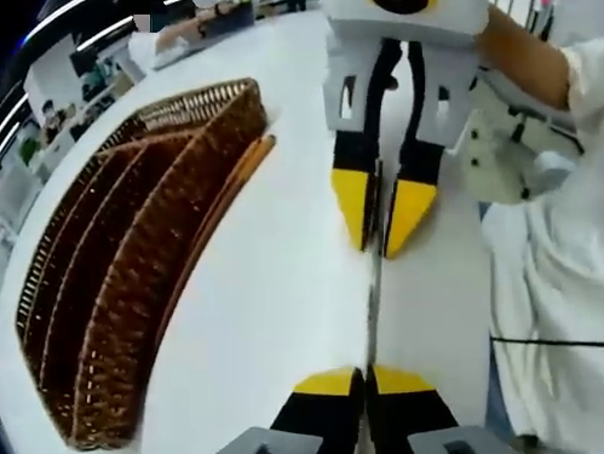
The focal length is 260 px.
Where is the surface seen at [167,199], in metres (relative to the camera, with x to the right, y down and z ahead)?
(-0.094, -0.021, 0.160)

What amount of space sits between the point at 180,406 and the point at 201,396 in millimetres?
19

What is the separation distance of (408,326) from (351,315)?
3.2 centimetres

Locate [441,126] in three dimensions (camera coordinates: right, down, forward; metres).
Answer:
(0.069, -0.055, 0.112)

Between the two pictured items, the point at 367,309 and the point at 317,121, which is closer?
the point at 367,309

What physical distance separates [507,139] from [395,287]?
1.701m

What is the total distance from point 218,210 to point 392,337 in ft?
0.502

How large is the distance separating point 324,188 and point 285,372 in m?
0.130

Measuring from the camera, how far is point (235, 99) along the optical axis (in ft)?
0.684

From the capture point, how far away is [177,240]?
171 millimetres

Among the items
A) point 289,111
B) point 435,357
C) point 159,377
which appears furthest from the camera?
point 289,111

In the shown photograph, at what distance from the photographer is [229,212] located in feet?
0.647

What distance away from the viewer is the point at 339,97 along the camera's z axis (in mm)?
127

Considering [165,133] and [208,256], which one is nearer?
[208,256]

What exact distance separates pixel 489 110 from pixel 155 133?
2038mm

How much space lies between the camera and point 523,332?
0.641 ft

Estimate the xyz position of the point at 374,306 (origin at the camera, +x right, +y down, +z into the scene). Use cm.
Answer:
(3.9, 4.4, 13.1)

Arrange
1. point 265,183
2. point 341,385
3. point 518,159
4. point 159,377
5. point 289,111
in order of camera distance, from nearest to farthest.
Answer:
1. point 341,385
2. point 159,377
3. point 265,183
4. point 289,111
5. point 518,159

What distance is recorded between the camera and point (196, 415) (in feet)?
0.366

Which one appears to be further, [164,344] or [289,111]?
[289,111]

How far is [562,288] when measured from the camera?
164mm

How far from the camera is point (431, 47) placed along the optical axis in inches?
3.94

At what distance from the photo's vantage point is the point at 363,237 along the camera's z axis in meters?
0.148
